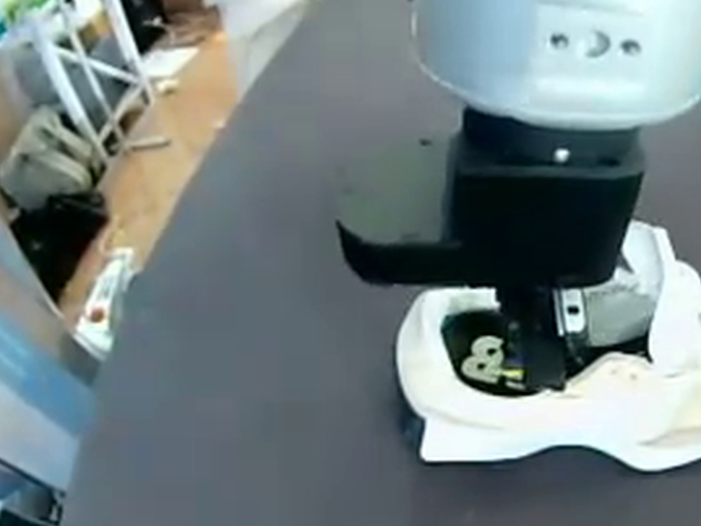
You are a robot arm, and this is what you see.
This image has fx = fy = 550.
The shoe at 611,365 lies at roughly 26 cm from the camera.
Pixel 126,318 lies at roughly 51 cm from the camera.
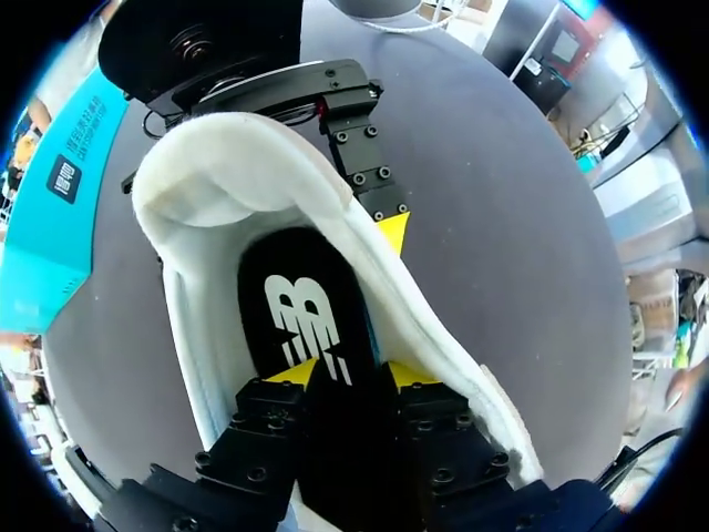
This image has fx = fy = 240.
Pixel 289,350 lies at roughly 10 cm from the camera.
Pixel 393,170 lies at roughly 17 cm from the camera.
